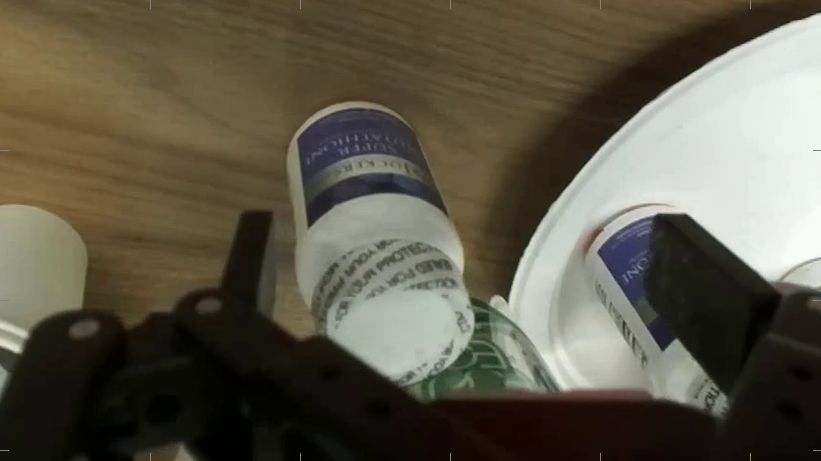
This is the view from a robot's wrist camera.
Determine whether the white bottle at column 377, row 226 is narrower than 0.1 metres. yes
